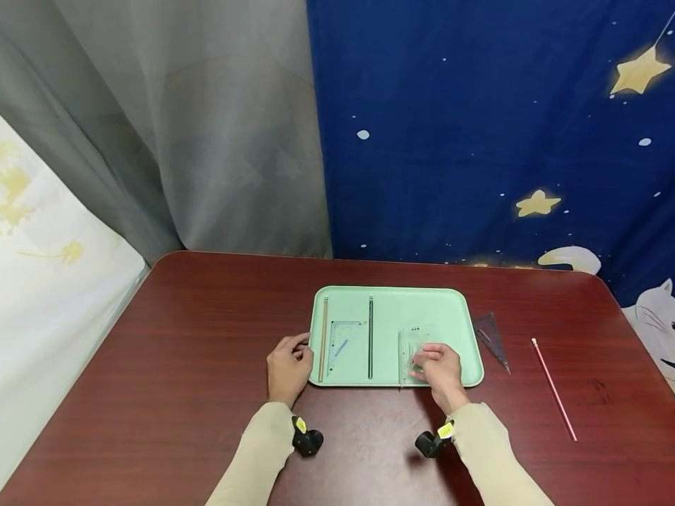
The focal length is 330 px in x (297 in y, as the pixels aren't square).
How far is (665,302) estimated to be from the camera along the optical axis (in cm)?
52.1

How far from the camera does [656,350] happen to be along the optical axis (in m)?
0.54

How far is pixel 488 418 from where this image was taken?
40.1cm

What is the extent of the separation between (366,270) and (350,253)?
55mm

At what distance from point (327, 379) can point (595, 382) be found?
464 millimetres

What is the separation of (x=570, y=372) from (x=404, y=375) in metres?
0.30

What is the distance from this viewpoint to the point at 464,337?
587 millimetres

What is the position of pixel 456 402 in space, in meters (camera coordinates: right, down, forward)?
(0.160, 0.224, 0.431)

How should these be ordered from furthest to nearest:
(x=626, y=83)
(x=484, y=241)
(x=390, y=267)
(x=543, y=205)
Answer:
(x=390, y=267) → (x=484, y=241) → (x=543, y=205) → (x=626, y=83)

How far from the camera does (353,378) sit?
0.55 metres

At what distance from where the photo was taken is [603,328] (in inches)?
23.81

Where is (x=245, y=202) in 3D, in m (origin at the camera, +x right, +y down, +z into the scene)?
(-0.168, -0.105, 0.646)

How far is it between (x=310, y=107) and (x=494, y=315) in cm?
52.8

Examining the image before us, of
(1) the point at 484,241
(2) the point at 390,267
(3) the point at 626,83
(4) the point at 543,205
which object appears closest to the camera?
(3) the point at 626,83

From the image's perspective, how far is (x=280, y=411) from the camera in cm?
46.2

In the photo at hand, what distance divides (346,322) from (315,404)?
6.39 inches

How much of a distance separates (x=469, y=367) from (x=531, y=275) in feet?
1.03

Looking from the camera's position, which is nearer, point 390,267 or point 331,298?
point 331,298

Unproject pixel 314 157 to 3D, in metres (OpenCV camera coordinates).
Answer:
(-0.036, -0.172, 0.548)

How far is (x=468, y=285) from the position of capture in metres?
0.69

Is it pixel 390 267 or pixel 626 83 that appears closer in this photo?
pixel 626 83

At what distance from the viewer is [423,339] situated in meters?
0.57

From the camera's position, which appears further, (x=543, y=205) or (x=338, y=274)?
(x=338, y=274)
